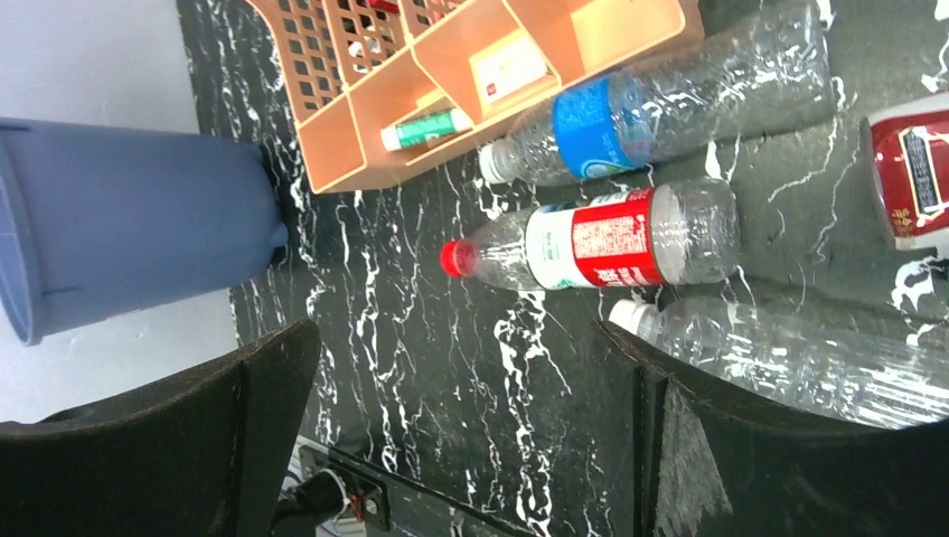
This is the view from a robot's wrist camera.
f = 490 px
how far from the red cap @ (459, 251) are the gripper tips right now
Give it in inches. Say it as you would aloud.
ten inches
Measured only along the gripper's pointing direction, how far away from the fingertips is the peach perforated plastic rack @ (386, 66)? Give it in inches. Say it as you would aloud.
eleven inches
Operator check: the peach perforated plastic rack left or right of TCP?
left
